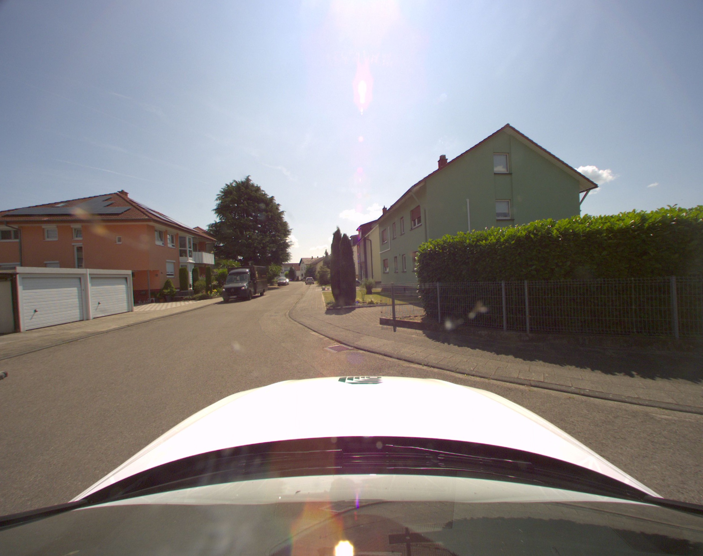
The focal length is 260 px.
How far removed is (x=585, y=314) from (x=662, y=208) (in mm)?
2568

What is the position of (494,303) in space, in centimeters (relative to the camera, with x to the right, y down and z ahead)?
(309, 59, 587)

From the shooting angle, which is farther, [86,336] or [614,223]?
[86,336]

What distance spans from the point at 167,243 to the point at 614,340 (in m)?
30.6

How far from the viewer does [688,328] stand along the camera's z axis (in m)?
4.69

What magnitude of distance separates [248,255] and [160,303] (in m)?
16.8

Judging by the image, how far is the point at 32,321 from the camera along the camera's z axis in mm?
10494

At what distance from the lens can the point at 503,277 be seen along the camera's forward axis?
5828mm

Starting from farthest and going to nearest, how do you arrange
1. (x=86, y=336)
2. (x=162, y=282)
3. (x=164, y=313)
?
(x=162, y=282)
(x=164, y=313)
(x=86, y=336)

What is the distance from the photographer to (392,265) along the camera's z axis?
22738 millimetres

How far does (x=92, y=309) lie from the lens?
13.2 metres

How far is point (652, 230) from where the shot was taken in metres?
4.77

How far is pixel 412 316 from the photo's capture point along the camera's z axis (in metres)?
8.01

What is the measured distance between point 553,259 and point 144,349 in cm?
951

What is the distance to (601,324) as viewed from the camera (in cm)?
511

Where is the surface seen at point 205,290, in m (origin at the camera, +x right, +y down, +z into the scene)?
(-15.57, 1.45, 27.19)

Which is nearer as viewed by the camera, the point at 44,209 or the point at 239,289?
the point at 239,289

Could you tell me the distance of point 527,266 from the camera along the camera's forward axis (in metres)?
5.55

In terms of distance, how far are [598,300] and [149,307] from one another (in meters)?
24.8

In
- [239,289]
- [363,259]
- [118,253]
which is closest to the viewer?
[239,289]

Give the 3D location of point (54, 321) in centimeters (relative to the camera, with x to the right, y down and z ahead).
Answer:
(-1303, 192, 1134)

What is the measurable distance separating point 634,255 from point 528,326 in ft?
7.37

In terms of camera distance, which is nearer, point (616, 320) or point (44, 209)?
point (616, 320)
